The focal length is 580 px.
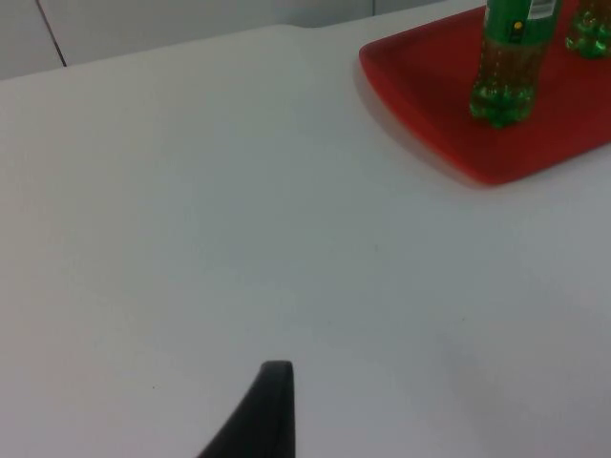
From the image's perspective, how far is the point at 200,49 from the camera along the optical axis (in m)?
0.715

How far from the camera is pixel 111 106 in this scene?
0.649 metres

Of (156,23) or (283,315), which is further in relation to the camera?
(156,23)

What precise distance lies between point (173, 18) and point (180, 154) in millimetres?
206

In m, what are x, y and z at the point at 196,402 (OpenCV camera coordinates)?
(-0.080, 0.115, 0.417)

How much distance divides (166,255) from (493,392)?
28.4 cm

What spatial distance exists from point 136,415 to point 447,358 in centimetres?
22.5

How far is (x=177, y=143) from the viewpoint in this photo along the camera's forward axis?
0.603 m

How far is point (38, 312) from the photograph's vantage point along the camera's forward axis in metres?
0.475

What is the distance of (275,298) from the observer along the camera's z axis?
47.2 cm

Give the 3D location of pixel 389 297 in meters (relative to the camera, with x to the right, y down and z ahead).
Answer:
(0.064, 0.046, 0.467)

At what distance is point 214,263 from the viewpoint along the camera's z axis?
49.8 centimetres

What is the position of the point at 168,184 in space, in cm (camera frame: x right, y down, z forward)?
(-13.5, -5.3, 56.4)

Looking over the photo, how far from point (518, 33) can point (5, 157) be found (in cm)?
50.5

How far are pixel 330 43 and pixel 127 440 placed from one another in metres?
0.507

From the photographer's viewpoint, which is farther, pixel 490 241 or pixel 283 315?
pixel 490 241

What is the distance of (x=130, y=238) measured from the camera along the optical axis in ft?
1.711

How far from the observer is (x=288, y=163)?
1.887ft

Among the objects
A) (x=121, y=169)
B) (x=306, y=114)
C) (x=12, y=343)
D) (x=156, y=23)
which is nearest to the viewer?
(x=12, y=343)

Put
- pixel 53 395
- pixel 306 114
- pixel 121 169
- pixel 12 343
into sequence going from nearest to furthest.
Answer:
pixel 53 395 < pixel 12 343 < pixel 121 169 < pixel 306 114

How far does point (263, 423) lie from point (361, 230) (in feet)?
1.412

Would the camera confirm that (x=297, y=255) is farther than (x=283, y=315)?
Yes

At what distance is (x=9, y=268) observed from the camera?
505 mm
